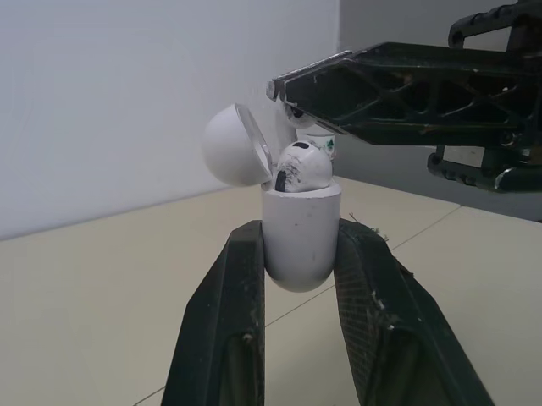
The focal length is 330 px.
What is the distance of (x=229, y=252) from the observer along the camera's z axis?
7.6cm

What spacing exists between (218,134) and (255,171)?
13 mm

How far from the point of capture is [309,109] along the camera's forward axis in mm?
88

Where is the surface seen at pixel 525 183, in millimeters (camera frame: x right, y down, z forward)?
(76, -6, 98)

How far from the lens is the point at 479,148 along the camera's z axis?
108 millimetres

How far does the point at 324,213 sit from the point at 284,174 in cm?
1.3

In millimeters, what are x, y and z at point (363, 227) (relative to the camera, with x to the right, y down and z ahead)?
(23, 6, 84)

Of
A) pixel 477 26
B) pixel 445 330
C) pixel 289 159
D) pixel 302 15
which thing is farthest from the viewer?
pixel 302 15

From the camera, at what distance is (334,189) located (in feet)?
0.276

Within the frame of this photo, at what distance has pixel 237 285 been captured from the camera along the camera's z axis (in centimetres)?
6.6

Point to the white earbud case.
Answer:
(296,236)

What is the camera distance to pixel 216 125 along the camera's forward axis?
8.3cm

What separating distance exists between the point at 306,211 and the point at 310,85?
1.23 inches

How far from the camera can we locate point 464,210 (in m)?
0.623

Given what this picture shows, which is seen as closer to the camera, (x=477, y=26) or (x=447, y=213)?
(x=477, y=26)

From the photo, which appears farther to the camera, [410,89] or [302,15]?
[302,15]

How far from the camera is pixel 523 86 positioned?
3.64 inches

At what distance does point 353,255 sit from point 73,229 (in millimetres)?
590
